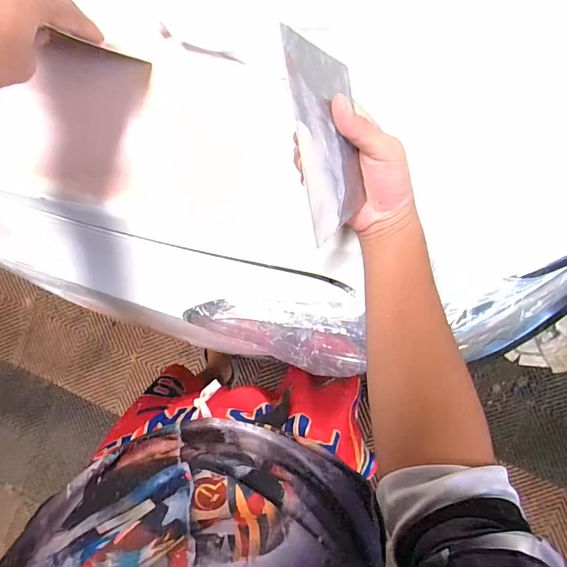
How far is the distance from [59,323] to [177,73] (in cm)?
127.8

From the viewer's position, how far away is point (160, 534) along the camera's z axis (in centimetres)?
25.9

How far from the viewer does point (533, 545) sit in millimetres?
229

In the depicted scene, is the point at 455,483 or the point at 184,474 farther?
the point at 184,474

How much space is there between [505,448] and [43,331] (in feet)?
5.43

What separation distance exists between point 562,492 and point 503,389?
371mm

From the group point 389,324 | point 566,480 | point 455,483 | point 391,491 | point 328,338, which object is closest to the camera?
point 455,483

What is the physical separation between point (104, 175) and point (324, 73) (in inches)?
8.80

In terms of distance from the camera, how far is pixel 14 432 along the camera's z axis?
1423 millimetres

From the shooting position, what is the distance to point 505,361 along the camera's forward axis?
121.2cm

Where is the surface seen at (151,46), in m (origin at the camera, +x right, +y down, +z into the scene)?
(-0.116, -0.210, 0.348)

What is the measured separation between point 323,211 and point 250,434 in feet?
0.80

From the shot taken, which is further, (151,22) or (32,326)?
(32,326)

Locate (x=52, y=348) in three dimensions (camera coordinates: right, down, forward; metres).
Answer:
(-0.818, 0.229, 1.393)

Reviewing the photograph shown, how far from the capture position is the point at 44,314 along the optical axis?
4.554 feet

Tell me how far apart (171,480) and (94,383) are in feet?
4.04

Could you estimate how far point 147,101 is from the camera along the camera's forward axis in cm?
36.1

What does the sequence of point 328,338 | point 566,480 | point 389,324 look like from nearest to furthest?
point 389,324, point 328,338, point 566,480

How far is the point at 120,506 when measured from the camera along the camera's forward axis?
0.29 metres

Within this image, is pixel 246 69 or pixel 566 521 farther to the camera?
pixel 566 521

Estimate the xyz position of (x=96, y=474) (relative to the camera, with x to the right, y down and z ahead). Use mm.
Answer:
(-177, 180, 371)

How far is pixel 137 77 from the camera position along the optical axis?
1.163ft

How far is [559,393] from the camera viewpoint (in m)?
1.20
